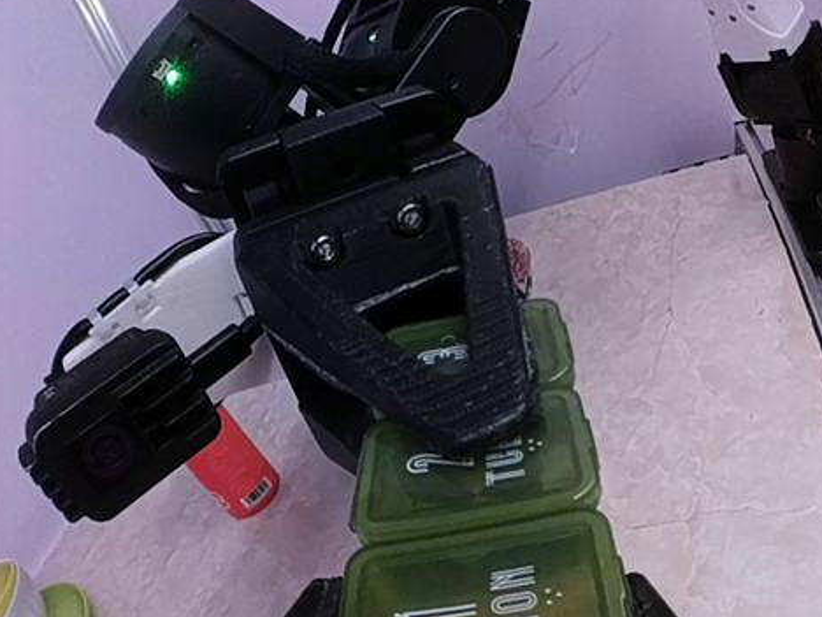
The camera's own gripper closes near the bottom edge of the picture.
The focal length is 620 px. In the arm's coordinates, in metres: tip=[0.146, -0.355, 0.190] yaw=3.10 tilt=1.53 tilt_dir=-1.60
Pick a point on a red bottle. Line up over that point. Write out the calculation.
Red bottle: at (230, 468)
Where the gripper would land: (477, 605)
Error right in the picture: about -0.255 m
Error up in the picture: about 0.260 m
Picture right, in the arm's axes = (cos(yaw), sin(yaw)) = (cos(3.10), sin(3.10)) = (-0.999, 0.042)
Picture up, in the arm's axes = (-sin(yaw), cos(yaw)) = (-0.042, -0.999)
Move = error right * picture right + error up * picture up = -0.255 * (-0.999, 0.042) + 0.260 * (-0.042, -0.999) = (0.244, -0.270) m
New position = tip + move = (0.146, -0.355) + (0.244, -0.270) = (0.390, -0.625) m
Length of the move = sqrt(0.244^2 + (-0.270)^2) = 0.364 m
Lined up to begin with (within 0.02 m)? 0.364 >= 0.02, so no
